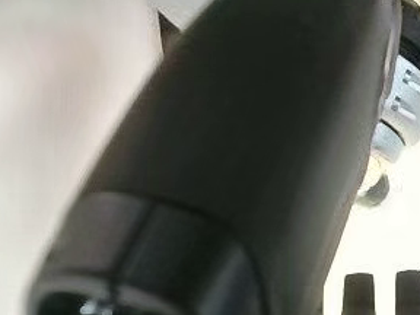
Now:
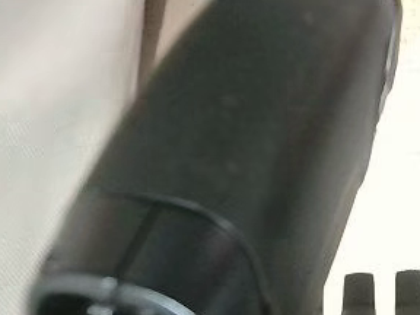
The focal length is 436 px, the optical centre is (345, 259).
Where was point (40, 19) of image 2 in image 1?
[83, 165]
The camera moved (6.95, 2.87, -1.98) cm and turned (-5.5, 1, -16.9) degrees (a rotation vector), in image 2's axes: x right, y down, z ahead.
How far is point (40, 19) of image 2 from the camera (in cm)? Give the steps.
In image 1: (83, 165)
Lens distortion: small
Corrected for the turn = (83, 165) rotated by (5.5, -1, 16.9) degrees = (110, 42)
Parallax in x = 110 − 40 = 70 px
Pixels from centre = 110 − 345 = -235 px
Depth = (focal length × move right − pixels from centre × move ahead) / parallax = (436 × 6.95 − (-235) × (-1.98)) / 70 = (3030.2 − 465.3) / 70 = 2564.9 / 70 = 36.6 cm
